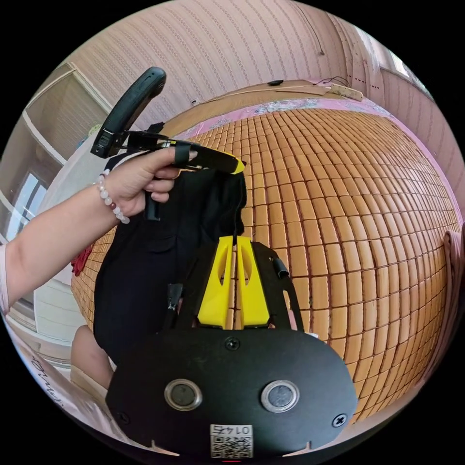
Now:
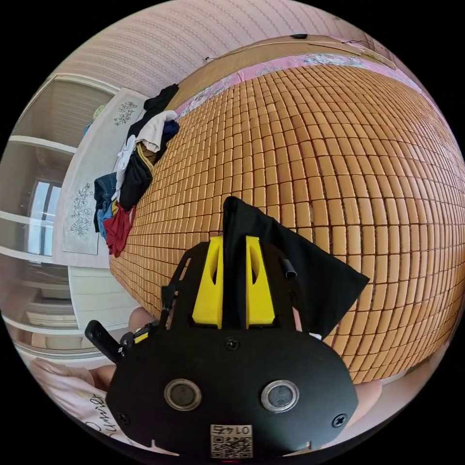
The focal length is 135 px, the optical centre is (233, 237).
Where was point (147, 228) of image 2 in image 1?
[99, 256]
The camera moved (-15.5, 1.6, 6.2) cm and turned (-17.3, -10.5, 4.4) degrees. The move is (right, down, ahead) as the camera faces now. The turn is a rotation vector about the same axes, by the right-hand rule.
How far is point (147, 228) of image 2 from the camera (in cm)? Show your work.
In image 1: (99, 256)
Lens distortion: too large to triangulate
Depth ≈ 43.2 cm
